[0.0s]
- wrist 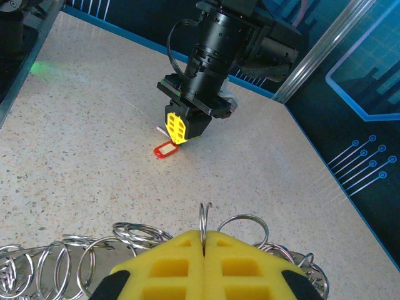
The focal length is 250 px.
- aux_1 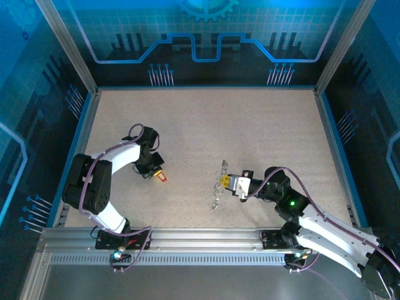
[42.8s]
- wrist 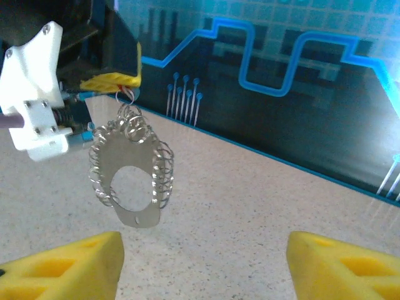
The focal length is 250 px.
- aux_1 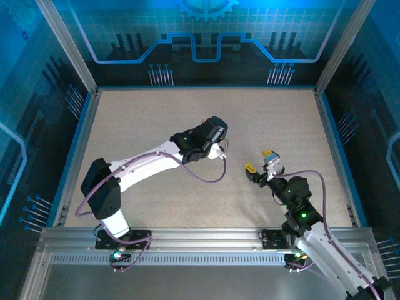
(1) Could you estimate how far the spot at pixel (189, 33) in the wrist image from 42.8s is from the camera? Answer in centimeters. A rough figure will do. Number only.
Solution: 67
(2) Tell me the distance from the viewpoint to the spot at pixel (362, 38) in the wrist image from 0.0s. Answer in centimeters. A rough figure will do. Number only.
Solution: 71
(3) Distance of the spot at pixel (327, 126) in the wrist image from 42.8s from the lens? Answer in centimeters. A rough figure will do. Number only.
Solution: 56
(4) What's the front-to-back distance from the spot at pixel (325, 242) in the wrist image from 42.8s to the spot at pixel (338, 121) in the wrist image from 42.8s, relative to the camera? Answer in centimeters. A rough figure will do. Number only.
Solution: 46
